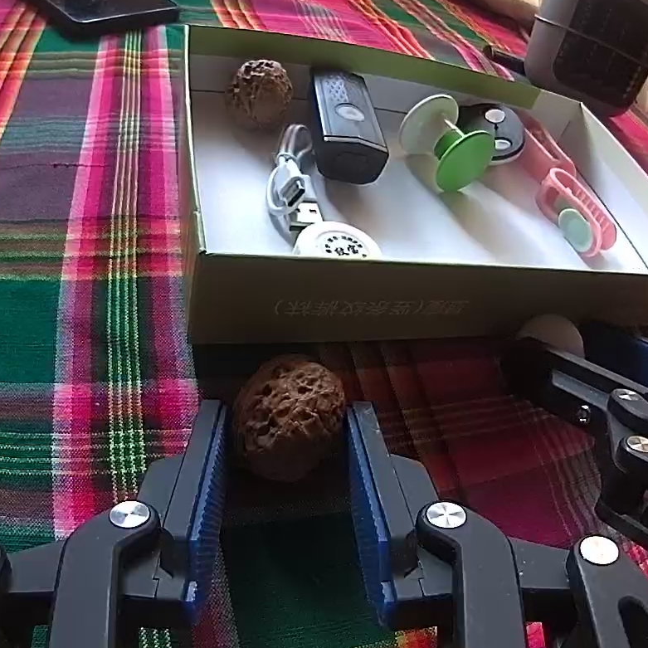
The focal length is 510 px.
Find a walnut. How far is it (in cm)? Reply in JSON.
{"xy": [291, 403], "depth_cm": 11.2}
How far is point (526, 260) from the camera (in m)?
0.201
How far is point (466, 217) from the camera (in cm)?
21.0
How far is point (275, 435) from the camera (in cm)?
10.9
